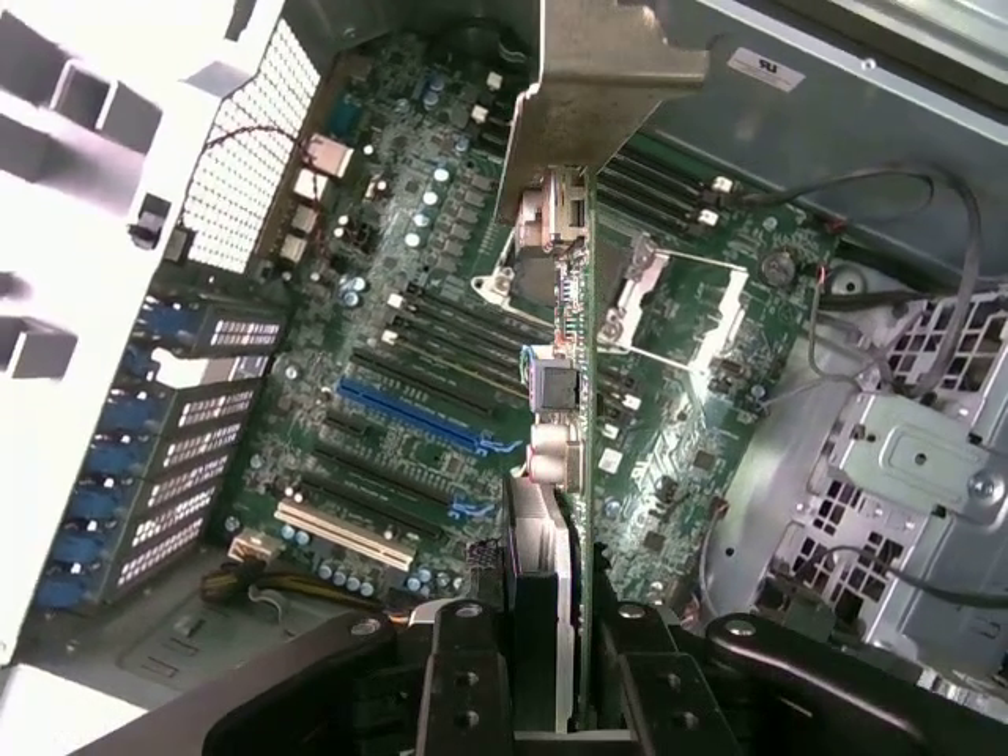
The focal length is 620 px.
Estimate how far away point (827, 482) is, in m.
0.393
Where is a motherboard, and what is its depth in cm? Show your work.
Location: (386, 437)
Edge pixels: (266, 261), (748, 438)
Size in the image = √((748 - 266)² + (438 - 261)²) = 513 px
Actual size ≈ 30.4 cm
Depth = focal length · actual size / size in the image = 620 · 30.4 / 513 = 36.7 cm
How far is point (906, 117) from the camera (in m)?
0.247
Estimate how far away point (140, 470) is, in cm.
26.5
